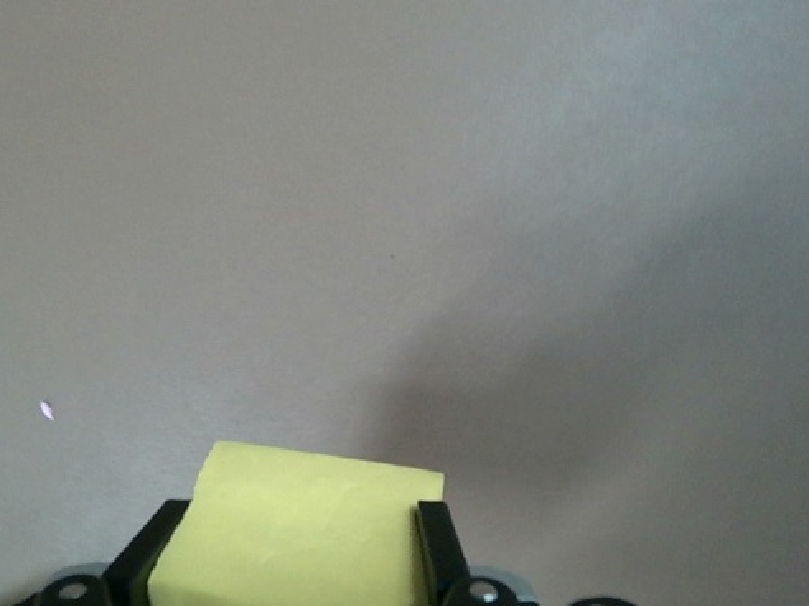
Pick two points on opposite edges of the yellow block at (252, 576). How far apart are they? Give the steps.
Physical size ~ 5.3 cm
Opposite edges: (155, 567), (427, 593)
Size in the image = sqrt((427 - 155)**2 + (593 - 567)**2) = 273 px
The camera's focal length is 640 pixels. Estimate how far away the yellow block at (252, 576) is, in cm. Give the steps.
Depth = focal length * physical size / size in the image = 640 * 5.3 / 273 = 12.4 cm
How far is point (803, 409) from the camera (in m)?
0.257
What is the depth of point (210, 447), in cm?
28.6
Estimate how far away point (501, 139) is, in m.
0.277
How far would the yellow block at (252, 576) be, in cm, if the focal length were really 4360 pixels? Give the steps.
Depth = focal length * physical size / size in the image = 4360 * 5.3 / 273 = 84.6 cm
